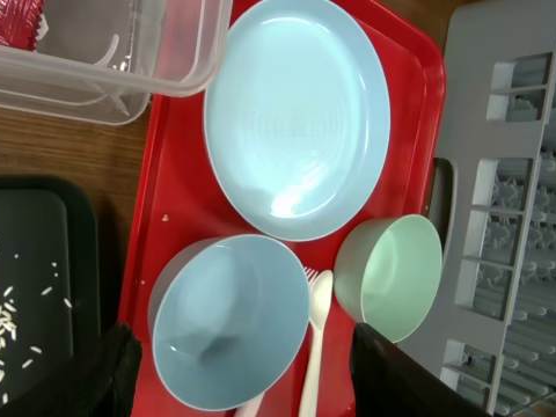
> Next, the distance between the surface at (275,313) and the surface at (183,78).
Somewhere around 20 centimeters.
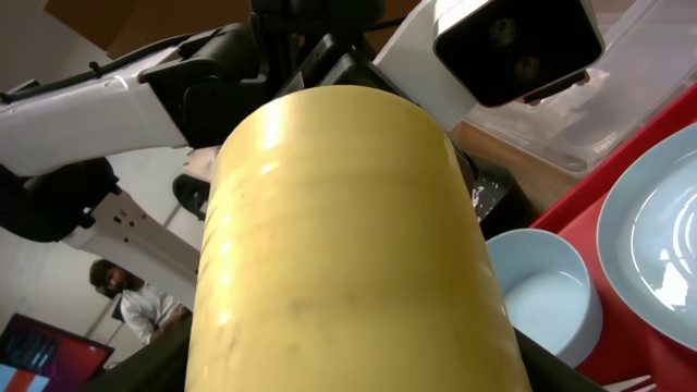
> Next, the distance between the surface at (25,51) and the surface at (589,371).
Somewhere around 345 centimeters.
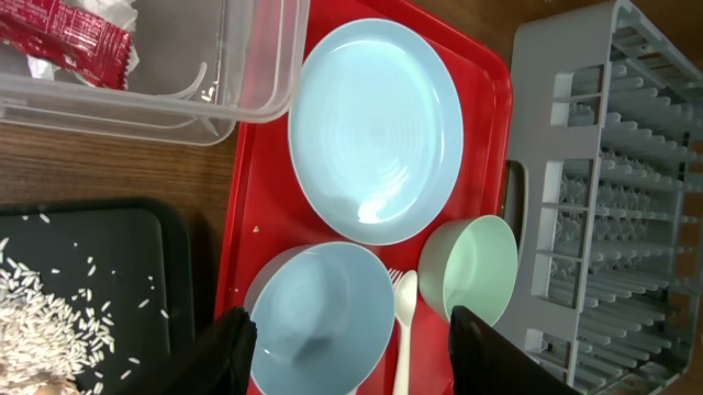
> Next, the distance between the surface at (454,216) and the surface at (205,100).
Somewhere around 27 centimeters.
